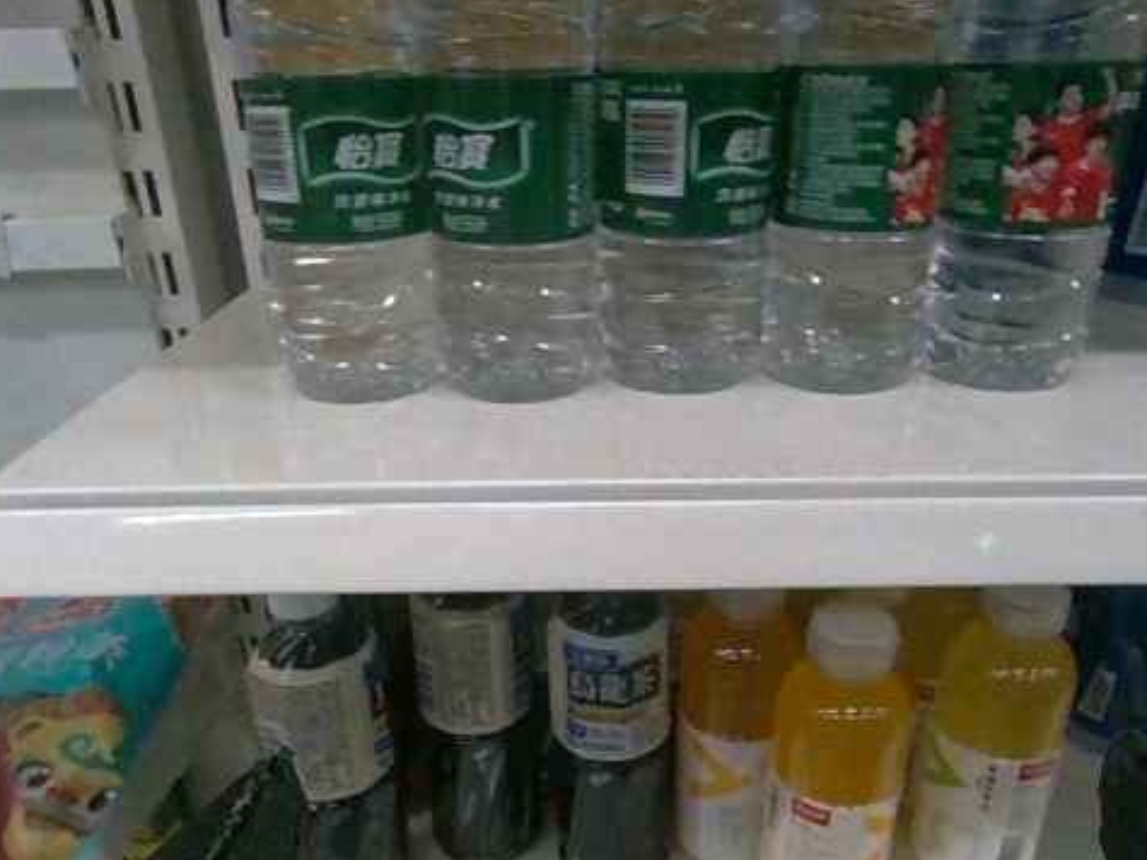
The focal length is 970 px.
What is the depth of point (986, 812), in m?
0.501
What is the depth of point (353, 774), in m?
0.470
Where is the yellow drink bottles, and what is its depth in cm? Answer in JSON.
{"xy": [839, 762], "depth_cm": 45.2}
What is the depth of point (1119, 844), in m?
0.098
